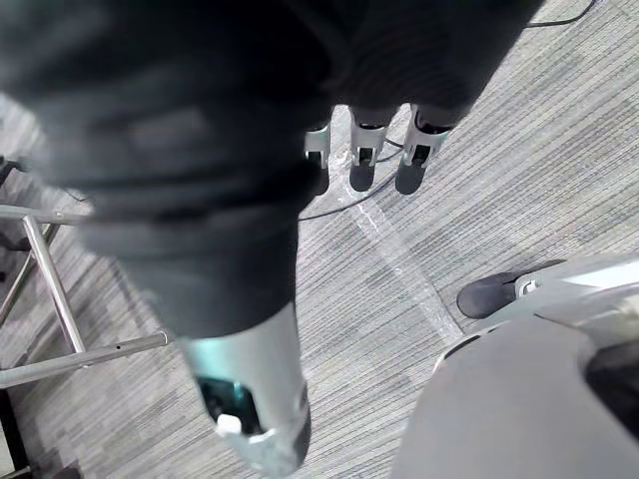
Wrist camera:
From the camera's viewpoint, is pixel (532, 157) closer in than pixel (181, 422)? (Y/N)
Answer: Y
What's the camera depth reading for pixel (294, 401) (centimeters)?
Answer: Somewhere near 7.6 cm.
Which has the lower depth value, pixel (15, 377) or pixel (96, 464)?
Answer: That's pixel (15, 377).
Is pixel (557, 152) less than 27 cm out from the lens? (Y/N)
Answer: N
Depth to pixel (408, 217), please. Use centimeters.
Answer: It's about 57.8 cm away.
distance from pixel (408, 217) to pixel (15, 377) (centimeters)?
Answer: Looks like 77.8 cm.
Length of the straight line joining pixel (181, 422) and pixel (96, 464) (centimeters)?
Answer: approx 45.0 cm
